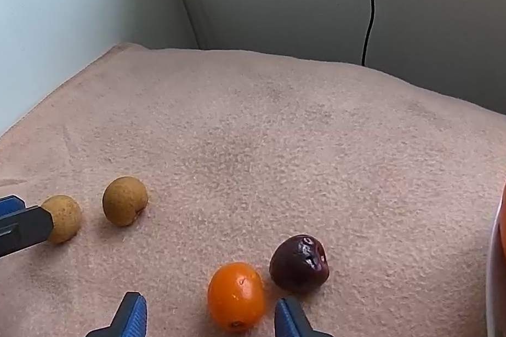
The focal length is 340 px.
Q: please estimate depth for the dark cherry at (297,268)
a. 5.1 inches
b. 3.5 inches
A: a
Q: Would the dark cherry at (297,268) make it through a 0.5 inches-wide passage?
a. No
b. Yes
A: a
